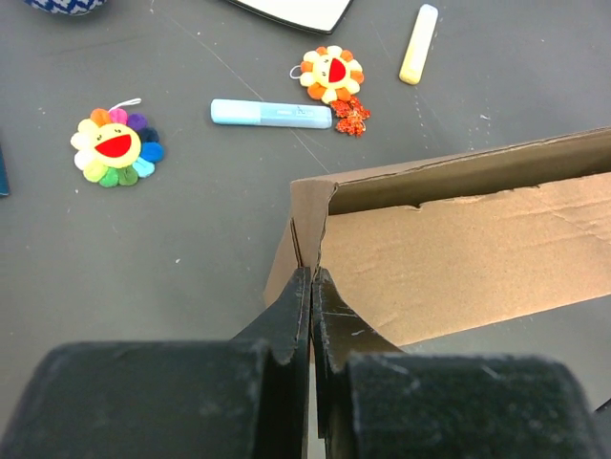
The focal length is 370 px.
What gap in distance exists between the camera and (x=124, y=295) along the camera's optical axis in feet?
0.991

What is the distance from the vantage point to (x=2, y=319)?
11.06 inches

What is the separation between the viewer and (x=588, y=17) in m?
0.520

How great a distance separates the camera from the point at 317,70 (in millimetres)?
382

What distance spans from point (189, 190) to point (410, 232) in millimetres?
222

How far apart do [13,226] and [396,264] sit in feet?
1.015

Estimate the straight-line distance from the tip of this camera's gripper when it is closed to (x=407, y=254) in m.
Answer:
0.060

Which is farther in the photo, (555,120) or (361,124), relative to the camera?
(555,120)

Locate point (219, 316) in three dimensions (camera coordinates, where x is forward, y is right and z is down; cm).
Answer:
(31.1, -7.6, 7.2)

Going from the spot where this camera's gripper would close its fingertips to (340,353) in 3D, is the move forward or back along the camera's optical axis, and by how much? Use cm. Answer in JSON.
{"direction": "back", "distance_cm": 7.8}

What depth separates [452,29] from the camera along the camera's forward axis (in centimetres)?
46.3

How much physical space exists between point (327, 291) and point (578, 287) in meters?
0.145

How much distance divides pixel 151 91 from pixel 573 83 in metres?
0.510

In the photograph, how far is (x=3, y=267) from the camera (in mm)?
291

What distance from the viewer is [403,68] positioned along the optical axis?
0.417 metres

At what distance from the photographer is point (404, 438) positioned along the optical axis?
2.9cm

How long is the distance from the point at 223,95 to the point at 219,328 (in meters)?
0.227

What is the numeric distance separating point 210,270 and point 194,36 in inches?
9.80

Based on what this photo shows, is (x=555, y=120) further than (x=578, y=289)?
Yes

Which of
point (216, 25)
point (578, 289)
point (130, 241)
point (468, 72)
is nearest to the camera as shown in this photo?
point (578, 289)

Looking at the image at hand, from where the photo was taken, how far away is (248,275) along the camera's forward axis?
1.070 feet

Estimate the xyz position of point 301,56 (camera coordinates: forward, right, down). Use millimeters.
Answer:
(406, -10, -189)

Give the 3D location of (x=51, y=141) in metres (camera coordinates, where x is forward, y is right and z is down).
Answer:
(0.328, -0.231, -0.079)

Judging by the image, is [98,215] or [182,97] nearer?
[98,215]

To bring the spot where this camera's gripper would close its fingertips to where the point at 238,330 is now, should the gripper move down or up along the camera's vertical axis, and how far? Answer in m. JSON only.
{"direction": "down", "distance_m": 0.064}

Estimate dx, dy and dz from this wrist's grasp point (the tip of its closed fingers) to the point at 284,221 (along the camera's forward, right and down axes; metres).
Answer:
(0.198, -0.025, -0.027)

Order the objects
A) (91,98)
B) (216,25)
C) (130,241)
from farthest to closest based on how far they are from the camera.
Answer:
(216,25) → (91,98) → (130,241)
